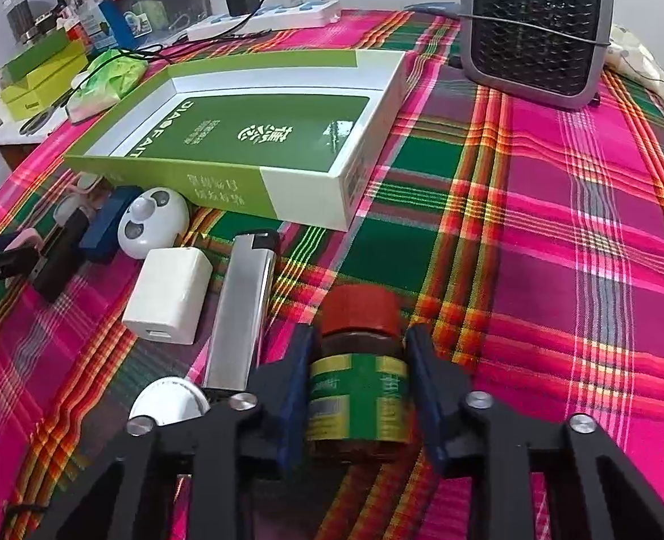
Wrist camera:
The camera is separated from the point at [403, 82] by 219 mm.
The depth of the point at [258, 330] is 136 mm.
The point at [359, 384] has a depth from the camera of 96 mm.
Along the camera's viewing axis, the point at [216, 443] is 66 mm out.
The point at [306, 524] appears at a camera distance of 96 mm.
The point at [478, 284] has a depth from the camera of 140 mm.
